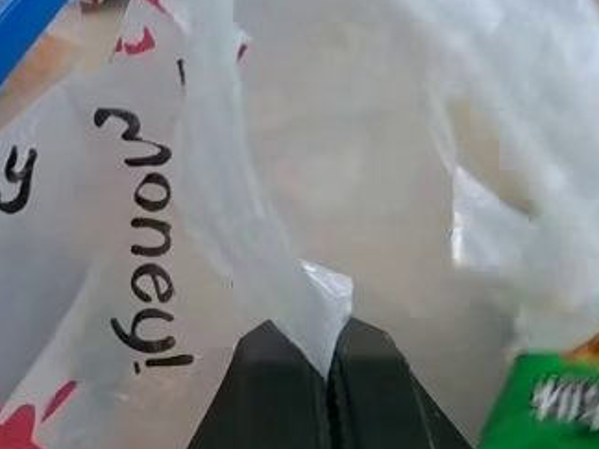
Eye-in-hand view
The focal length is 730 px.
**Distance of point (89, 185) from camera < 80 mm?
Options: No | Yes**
No

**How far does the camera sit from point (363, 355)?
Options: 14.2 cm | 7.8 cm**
7.8 cm

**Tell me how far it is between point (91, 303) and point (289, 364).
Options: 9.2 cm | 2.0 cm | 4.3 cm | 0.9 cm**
4.3 cm

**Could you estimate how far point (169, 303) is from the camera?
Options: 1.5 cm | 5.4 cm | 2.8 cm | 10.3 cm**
10.3 cm

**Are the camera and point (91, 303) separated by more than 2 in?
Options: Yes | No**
Yes

